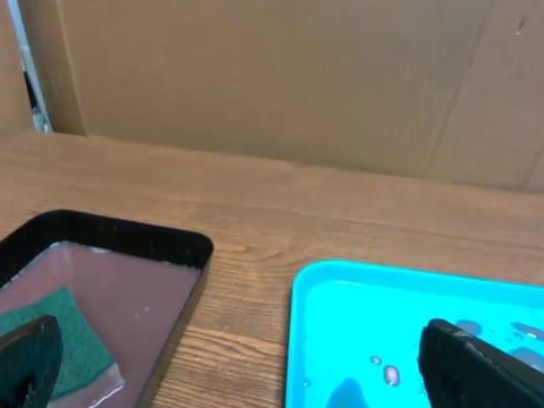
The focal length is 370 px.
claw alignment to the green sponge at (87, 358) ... Left 10 cm, down 13 cm.
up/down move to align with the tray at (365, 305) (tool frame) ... Down 16 cm.
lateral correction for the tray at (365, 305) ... Right 11 cm.
